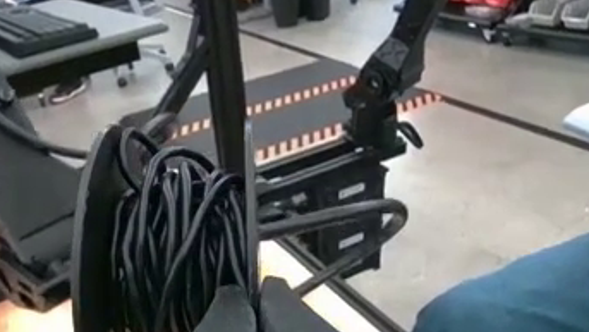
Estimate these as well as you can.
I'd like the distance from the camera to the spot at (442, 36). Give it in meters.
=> 4.16 meters
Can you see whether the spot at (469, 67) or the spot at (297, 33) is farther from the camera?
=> the spot at (297, 33)
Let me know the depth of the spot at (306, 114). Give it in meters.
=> 3.05 meters
